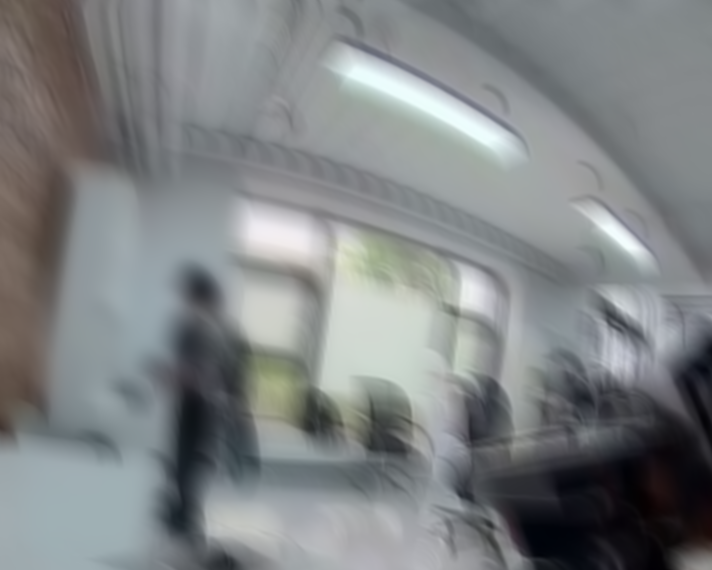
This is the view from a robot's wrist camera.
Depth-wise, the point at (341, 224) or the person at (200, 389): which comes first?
The person at (200, 389), by the look of it.
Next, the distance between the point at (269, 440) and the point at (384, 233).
Estimated: 257 centimeters.
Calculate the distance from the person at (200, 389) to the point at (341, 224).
~269 centimeters
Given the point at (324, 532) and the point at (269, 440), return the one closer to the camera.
The point at (324, 532) is nearer the lens.
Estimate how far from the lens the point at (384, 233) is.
The depth is 420 centimeters.
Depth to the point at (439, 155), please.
324 centimeters or so.
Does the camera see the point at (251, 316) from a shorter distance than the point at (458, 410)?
Yes.
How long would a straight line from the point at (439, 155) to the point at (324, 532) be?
My estimate is 312 centimeters.
